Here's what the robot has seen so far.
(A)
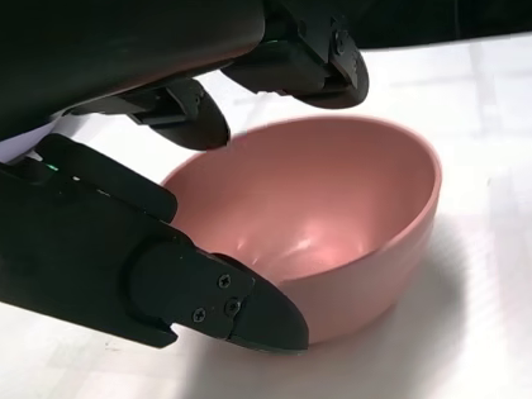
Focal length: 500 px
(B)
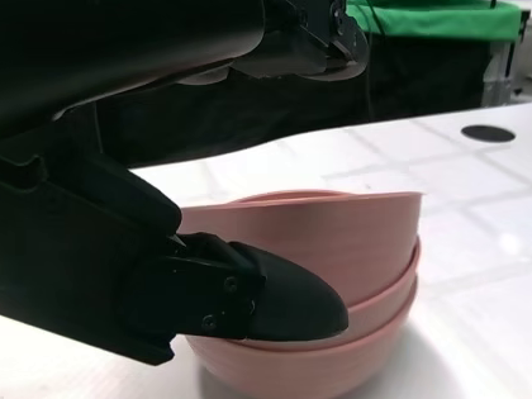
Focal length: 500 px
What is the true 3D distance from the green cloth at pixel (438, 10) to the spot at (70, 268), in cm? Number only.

98.1

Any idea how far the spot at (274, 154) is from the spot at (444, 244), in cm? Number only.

22.1

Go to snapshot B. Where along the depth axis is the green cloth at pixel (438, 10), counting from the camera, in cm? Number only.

92.4

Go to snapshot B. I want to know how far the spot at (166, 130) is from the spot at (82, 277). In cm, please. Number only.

78.0

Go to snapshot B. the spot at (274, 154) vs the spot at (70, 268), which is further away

spot at (274, 154)

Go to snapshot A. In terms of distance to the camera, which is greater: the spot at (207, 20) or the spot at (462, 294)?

spot at (462, 294)

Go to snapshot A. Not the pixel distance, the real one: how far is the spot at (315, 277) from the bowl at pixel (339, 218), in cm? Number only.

9.0

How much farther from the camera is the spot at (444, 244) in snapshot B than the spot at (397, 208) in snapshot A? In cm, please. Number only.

15.5

